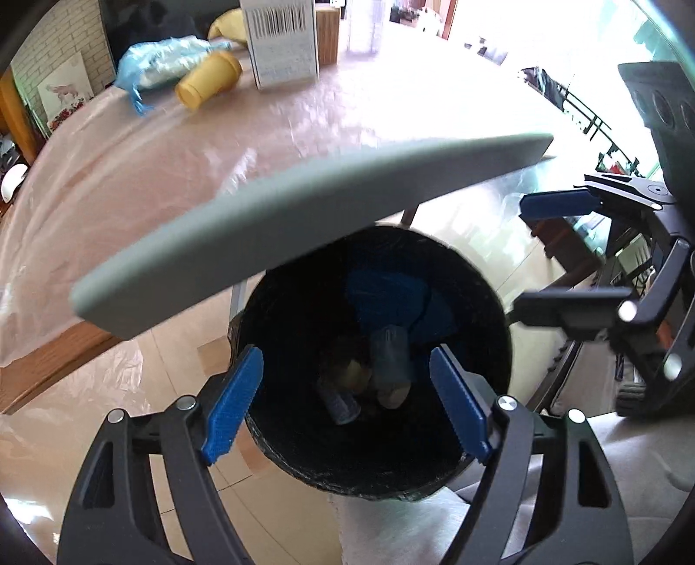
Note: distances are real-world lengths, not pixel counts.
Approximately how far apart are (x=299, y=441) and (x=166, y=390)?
0.77m

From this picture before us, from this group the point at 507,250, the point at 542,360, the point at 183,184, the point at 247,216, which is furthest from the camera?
the point at 507,250

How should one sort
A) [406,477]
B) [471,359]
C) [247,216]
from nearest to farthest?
[247,216]
[406,477]
[471,359]

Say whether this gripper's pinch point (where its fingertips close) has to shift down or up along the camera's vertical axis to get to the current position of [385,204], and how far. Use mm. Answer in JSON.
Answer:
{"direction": "up", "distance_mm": 69}

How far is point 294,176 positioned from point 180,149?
9.1cm

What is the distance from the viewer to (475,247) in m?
1.06

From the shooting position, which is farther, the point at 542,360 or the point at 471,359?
the point at 542,360

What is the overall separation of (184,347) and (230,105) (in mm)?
857

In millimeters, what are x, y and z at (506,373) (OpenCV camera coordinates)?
(138, 76, 187)

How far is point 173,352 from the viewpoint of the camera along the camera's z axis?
75.7cm

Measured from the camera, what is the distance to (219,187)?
102mm

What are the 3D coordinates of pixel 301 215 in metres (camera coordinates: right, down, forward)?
(-0.015, -0.024, 0.089)

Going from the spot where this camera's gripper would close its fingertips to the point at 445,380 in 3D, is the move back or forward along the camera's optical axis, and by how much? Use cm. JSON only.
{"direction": "back", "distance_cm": 3.7}

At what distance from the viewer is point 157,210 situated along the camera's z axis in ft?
0.31

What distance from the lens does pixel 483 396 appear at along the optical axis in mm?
74

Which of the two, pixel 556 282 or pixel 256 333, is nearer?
pixel 256 333

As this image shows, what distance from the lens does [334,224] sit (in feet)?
0.34

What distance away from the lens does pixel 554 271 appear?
1.03m

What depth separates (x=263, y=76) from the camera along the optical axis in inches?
5.30

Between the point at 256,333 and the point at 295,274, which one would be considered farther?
the point at 295,274

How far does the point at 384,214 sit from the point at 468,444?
0.322 ft

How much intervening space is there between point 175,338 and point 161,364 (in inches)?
4.35

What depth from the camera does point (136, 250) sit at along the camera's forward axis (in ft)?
0.22

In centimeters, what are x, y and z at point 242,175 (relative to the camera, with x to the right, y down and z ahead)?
(-4.6, -4.9, 10.6)

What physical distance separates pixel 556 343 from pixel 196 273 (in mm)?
1261

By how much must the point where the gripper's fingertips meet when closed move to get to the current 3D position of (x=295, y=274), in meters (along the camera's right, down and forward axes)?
(-0.045, -0.044, 0.114)

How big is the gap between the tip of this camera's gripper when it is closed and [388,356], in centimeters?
22.1
